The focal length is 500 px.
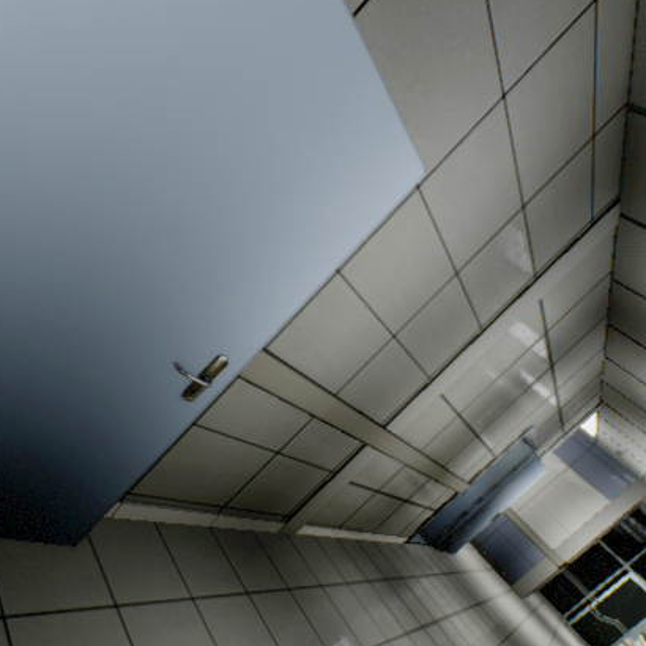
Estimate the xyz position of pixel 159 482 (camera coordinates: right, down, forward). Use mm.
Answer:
(-839, 821, 2428)

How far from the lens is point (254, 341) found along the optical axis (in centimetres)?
187

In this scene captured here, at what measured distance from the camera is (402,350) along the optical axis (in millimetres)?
3147

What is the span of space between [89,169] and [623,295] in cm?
465

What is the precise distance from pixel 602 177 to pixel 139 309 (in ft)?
9.77

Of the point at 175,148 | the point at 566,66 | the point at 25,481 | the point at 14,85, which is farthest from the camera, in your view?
the point at 566,66

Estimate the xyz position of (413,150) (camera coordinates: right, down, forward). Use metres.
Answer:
(0.29, -0.57, 1.81)

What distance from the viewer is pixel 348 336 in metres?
2.68

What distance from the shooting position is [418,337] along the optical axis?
317cm

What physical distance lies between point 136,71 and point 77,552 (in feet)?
6.04

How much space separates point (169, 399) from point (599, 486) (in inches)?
436

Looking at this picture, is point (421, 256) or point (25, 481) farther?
point (421, 256)

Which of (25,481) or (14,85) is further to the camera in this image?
(25,481)

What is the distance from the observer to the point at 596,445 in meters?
10.8

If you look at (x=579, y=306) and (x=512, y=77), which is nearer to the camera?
(x=512, y=77)

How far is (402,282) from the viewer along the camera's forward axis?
8.80ft

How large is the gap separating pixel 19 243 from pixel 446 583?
683 centimetres

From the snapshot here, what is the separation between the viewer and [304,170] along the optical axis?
5.24ft

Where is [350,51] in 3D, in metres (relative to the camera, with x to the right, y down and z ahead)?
(0.06, -0.73, 1.47)

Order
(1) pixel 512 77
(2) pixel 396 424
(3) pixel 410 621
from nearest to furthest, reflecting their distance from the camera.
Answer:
(1) pixel 512 77
(2) pixel 396 424
(3) pixel 410 621

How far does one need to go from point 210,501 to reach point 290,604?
2.79 ft

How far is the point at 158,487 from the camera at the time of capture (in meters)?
2.44

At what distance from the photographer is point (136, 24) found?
1129 mm
